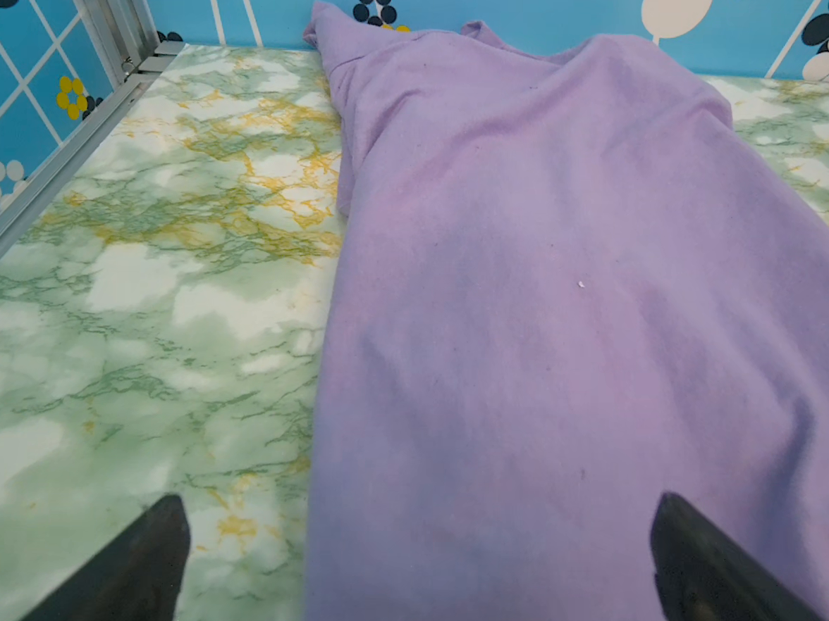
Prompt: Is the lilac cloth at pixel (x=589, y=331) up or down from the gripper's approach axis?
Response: down

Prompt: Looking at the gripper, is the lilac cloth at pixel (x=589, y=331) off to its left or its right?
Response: right

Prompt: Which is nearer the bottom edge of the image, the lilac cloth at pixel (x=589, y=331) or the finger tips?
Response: the finger tips

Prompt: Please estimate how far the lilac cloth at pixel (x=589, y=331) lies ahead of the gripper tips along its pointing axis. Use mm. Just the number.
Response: 96

